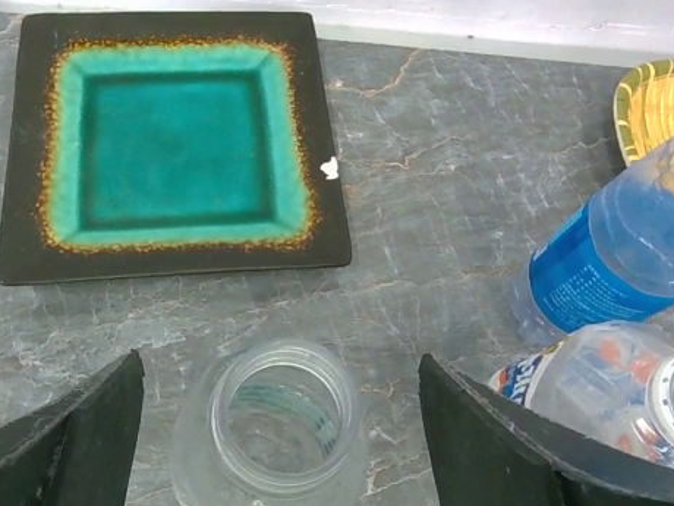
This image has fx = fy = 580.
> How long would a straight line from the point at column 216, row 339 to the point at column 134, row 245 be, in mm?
77
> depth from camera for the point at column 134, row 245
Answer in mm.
344
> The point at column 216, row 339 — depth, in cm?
34.1
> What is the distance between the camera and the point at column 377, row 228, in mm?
391
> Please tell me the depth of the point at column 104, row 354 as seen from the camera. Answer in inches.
12.8
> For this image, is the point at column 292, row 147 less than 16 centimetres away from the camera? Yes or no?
no
